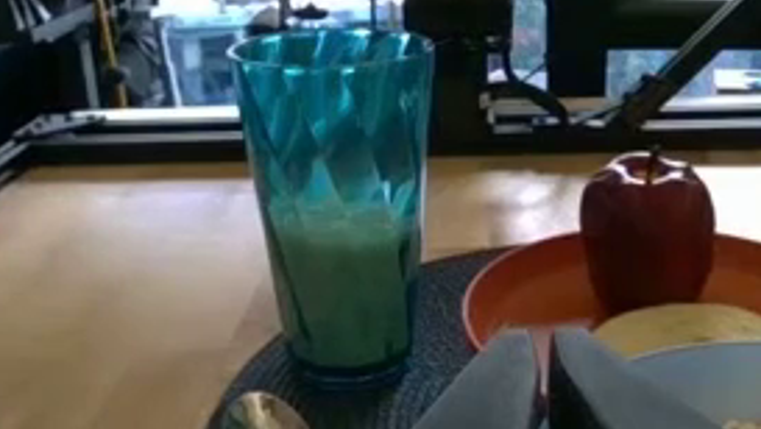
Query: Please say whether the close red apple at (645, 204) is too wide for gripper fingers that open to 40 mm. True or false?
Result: true
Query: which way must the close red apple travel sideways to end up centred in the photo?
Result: left
